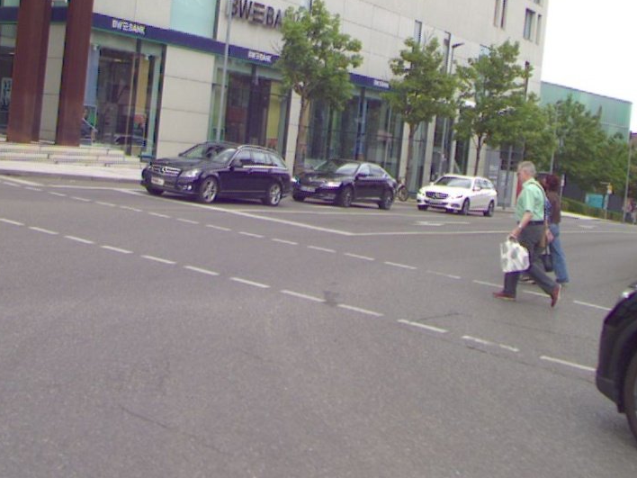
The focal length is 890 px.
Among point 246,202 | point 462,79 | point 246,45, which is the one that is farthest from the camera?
point 462,79

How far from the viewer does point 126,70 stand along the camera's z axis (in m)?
35.1

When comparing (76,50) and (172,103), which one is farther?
(172,103)

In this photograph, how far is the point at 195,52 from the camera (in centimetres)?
3505

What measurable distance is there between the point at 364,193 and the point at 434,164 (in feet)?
93.2

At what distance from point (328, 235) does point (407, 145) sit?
118 feet

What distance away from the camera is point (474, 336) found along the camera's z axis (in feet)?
28.9

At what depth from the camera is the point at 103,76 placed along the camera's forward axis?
117 feet

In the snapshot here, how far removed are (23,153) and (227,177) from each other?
7.53 meters

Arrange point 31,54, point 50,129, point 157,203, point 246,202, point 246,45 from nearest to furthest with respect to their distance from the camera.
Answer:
point 157,203 → point 246,202 → point 31,54 → point 50,129 → point 246,45

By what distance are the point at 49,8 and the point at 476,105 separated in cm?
3697

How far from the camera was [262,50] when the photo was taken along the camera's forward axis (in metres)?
38.9

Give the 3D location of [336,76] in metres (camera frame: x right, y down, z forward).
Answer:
(0.60, -5.90, 33.12)

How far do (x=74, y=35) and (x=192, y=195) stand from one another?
973 centimetres

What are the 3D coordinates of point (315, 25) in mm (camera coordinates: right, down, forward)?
(-171, -7798, 33214)

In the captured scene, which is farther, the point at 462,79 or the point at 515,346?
the point at 462,79

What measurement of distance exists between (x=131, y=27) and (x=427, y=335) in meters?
25.8

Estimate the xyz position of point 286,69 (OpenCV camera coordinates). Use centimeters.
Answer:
(-126, -627, 3379)

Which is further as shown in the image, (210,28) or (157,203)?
(210,28)

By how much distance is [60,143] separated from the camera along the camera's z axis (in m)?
27.2

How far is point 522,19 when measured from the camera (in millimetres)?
64919

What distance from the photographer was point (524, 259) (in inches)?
433

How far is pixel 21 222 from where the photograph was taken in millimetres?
12204
